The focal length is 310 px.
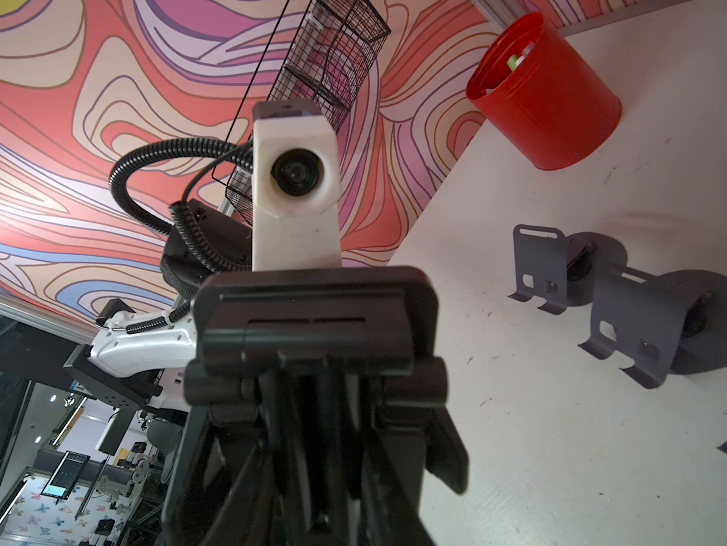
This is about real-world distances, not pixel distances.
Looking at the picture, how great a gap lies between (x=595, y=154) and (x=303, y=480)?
0.511 metres

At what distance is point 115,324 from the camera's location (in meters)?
0.326

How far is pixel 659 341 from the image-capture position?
265mm

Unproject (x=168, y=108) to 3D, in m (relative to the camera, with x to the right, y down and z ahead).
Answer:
(-0.379, -0.298, 0.545)

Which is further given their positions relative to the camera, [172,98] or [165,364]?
[172,98]

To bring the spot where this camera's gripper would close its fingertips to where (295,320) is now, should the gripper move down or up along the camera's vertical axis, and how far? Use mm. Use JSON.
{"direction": "up", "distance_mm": 39}

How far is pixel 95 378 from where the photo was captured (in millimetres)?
313

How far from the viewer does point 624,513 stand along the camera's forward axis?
0.895 ft

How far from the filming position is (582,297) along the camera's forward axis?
371 mm

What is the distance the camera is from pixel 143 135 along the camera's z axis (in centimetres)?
55.1

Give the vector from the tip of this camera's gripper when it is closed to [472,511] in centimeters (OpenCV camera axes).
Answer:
(13.0, 19.4, 26.2)

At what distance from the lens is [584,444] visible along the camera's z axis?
311 mm

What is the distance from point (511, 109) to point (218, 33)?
0.508 meters

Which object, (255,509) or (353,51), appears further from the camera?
(353,51)

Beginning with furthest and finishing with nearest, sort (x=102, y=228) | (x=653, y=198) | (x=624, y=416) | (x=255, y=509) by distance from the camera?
1. (x=102, y=228)
2. (x=653, y=198)
3. (x=624, y=416)
4. (x=255, y=509)

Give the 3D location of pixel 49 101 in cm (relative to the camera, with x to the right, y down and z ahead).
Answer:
(-57.8, -29.5, 48.5)

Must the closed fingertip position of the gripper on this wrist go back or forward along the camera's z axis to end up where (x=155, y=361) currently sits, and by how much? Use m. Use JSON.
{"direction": "forward", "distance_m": 0.217}

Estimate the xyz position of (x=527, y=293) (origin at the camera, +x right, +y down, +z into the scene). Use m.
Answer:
(0.194, 0.023, 0.401)

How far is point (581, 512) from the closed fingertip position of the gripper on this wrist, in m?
0.313

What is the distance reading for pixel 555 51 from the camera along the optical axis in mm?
372

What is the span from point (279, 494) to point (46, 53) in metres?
0.779

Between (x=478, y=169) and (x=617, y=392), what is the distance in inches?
16.35

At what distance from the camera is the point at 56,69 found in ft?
1.547

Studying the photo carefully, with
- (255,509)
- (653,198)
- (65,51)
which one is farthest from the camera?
(65,51)

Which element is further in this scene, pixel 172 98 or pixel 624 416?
pixel 172 98

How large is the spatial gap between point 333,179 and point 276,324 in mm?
59

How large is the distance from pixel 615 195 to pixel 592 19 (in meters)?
0.348
